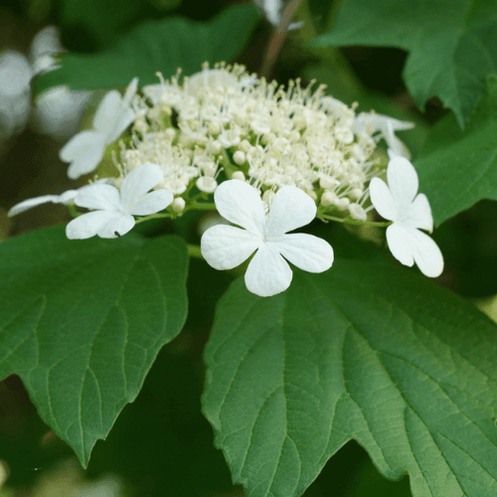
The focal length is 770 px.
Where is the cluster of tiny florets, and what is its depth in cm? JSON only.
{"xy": [250, 137], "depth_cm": 13.0}
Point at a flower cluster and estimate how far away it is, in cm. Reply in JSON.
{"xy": [246, 171], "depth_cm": 12.9}
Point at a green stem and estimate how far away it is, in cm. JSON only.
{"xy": [355, 221], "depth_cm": 12.3}
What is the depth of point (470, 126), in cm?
13.8
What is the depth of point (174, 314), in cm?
12.0
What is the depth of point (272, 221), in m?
0.110
